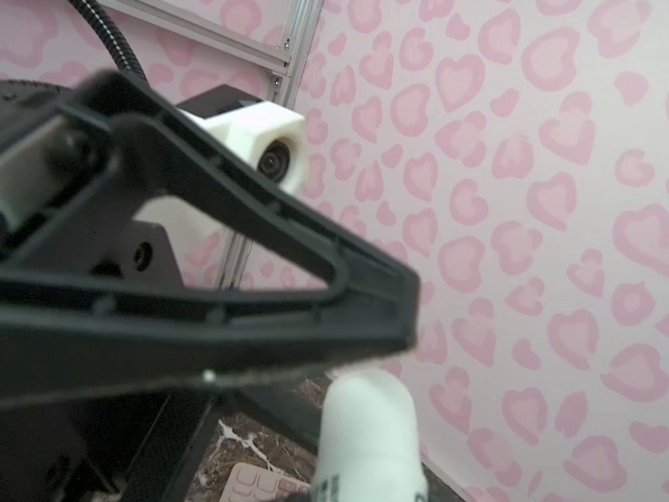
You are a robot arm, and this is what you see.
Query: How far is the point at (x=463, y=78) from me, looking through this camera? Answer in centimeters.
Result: 60.3cm
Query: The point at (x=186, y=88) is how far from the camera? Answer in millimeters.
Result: 683mm
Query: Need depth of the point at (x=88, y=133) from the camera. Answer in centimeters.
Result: 9.0cm
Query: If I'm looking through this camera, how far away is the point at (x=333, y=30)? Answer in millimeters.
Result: 740mm
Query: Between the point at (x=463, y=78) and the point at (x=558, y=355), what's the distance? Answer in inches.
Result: 14.2in
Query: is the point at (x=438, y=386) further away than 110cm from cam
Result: no
